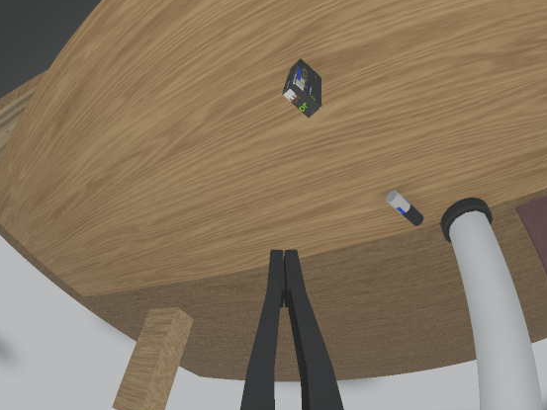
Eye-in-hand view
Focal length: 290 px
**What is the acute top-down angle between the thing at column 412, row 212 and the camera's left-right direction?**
~35°.

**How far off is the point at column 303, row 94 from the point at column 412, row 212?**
~26cm.

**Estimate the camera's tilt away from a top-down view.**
~43°.

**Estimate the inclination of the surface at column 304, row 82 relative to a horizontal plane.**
~90°.

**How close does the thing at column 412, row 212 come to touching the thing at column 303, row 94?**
~19cm.

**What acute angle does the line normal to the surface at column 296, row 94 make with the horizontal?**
~90°.

